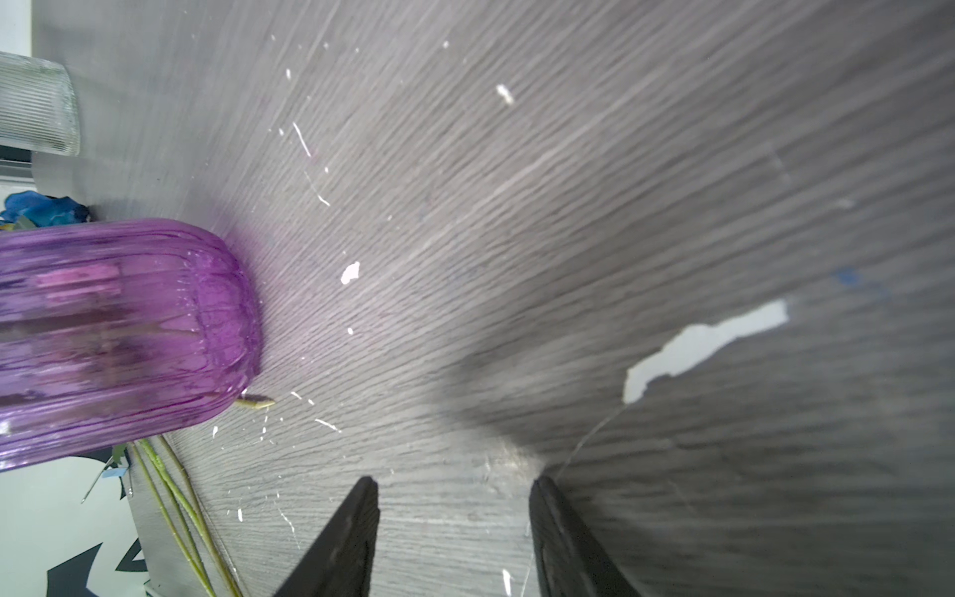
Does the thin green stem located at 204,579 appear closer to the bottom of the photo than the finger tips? Yes.
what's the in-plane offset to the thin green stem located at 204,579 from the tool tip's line Translate 0.22 meters to the left and 0.25 meters down.
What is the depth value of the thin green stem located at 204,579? Roughly 0.29 meters from the viewpoint.
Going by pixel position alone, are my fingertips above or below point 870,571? The fingertips appear above point 870,571 in the photo.
